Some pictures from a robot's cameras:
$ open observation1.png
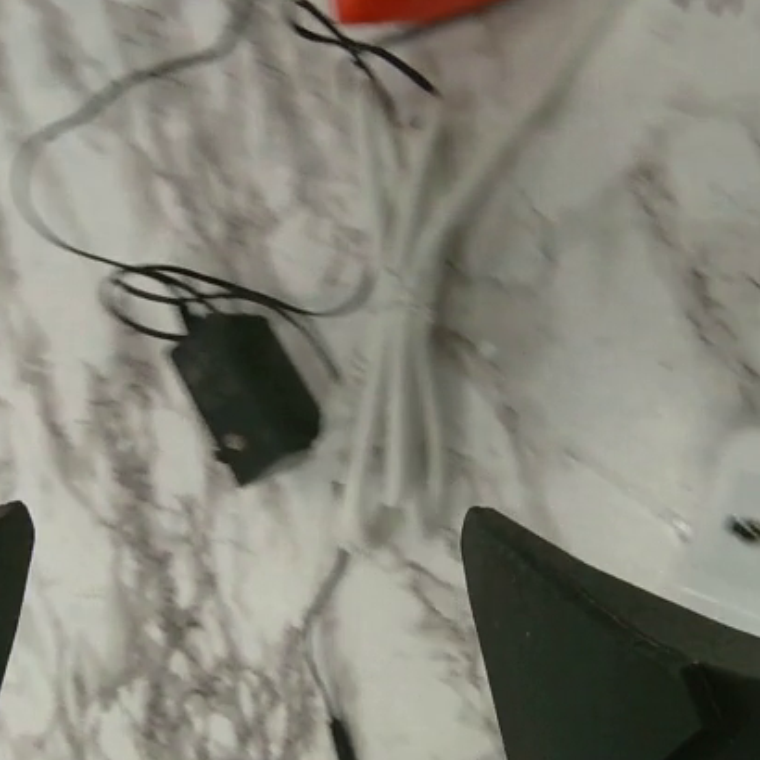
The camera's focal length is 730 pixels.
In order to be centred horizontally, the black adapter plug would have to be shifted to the right.
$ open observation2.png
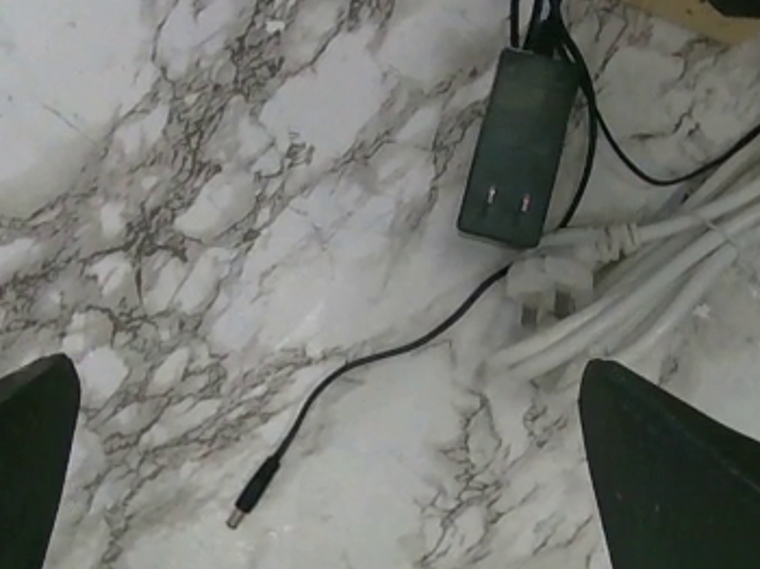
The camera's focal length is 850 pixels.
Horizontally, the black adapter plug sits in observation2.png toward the right.
